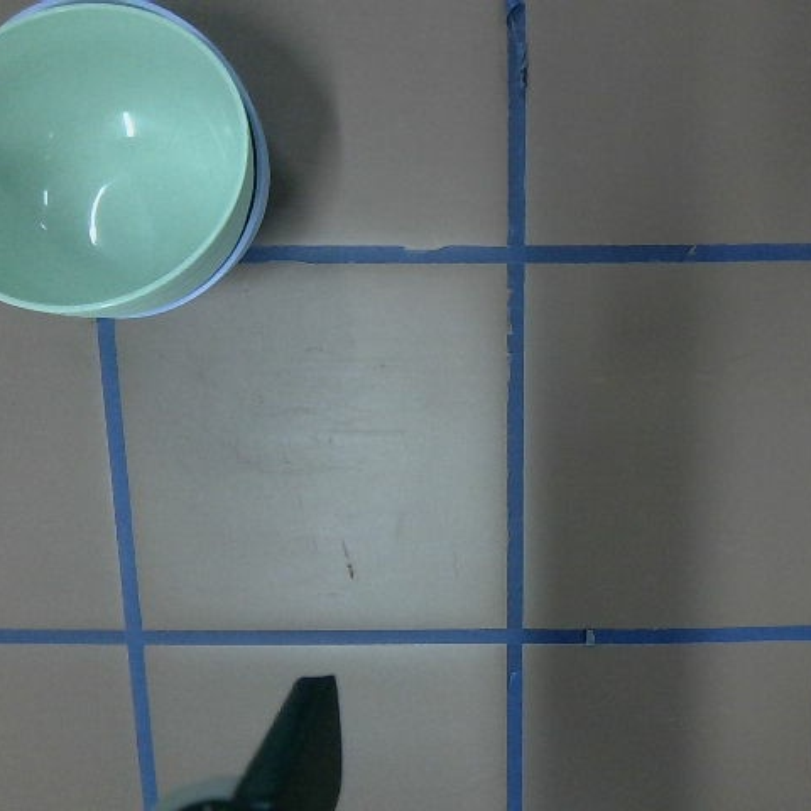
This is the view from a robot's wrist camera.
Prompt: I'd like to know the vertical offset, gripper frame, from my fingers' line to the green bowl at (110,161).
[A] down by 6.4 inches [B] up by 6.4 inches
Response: [B] up by 6.4 inches

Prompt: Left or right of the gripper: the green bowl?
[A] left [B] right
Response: [A] left

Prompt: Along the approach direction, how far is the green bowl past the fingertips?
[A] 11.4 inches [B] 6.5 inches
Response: [A] 11.4 inches

